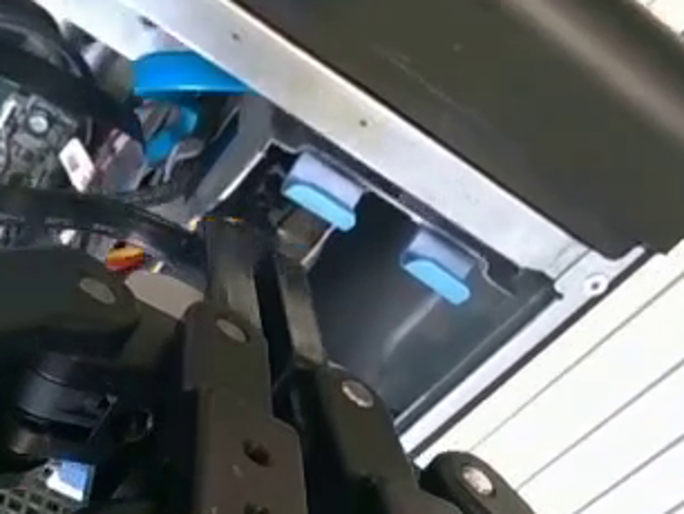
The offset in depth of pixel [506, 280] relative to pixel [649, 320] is -21.4cm.
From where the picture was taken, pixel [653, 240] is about 18.3cm away.
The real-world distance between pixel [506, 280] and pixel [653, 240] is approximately 3.2cm.
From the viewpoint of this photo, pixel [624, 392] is 43.9cm away.
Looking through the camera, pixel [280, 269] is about 14.9cm away.
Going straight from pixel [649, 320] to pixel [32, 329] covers 36.3cm.
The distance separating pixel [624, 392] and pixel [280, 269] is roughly 32.9cm.
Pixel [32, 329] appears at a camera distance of 9.6cm.
